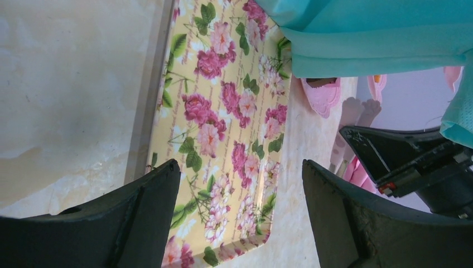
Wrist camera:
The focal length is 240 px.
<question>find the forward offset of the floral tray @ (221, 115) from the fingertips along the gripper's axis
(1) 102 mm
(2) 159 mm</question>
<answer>(1) 102 mm</answer>
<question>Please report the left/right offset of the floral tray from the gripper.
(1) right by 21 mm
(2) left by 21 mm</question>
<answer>(2) left by 21 mm</answer>
